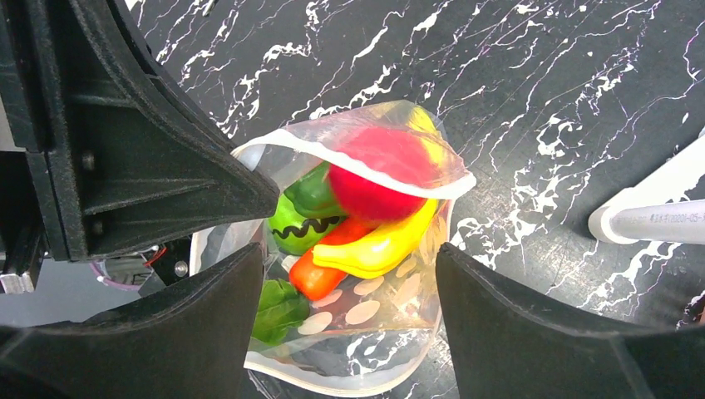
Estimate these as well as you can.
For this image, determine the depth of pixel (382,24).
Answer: I'd estimate 42.1 cm.
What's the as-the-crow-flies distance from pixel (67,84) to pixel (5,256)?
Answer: Just about 5.3 cm.
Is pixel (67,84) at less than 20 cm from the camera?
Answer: Yes
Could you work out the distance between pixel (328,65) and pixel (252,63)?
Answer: Around 10.8 cm, point to point.
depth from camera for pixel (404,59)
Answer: 41.0 cm, roughly.
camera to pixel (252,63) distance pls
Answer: Maybe 46.8 cm.
